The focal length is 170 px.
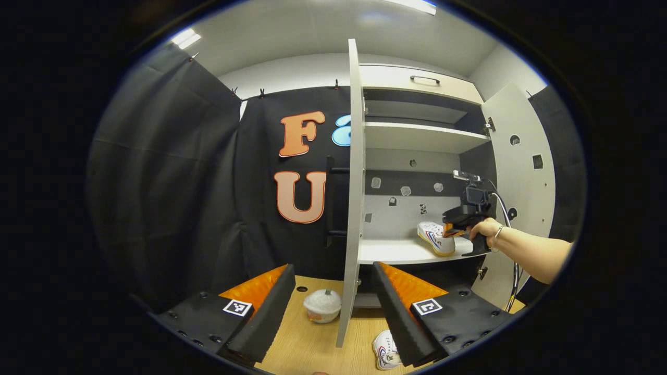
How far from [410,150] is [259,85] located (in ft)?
4.915

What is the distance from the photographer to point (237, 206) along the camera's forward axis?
2.764 feet

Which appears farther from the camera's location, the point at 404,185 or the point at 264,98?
the point at 264,98

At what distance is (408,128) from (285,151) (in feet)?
2.225

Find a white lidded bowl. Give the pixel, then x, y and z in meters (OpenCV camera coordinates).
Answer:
(323,306), at (-0.032, 0.451, 0.436)

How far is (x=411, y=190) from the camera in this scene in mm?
650

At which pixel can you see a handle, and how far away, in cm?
(424, 79), 44.1 cm

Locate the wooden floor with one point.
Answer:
[307, 349]

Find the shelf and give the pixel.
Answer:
(396, 251)

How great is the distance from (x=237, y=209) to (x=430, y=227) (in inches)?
37.57

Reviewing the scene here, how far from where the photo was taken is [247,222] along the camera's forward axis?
32.87 inches

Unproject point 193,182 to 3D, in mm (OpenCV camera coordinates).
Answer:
(-658, -39, 582)

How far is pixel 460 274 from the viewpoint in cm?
48.7

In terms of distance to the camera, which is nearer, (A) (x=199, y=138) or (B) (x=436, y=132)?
(B) (x=436, y=132)

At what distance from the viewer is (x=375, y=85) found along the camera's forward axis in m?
0.484

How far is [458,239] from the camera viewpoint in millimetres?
527

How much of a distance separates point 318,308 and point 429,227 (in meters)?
0.506

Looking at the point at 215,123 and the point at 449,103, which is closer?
the point at 449,103

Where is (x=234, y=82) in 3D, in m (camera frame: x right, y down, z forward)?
(-1.096, -1.371, 1.239)

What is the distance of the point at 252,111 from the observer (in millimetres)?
1014

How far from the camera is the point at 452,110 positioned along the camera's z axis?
512 millimetres
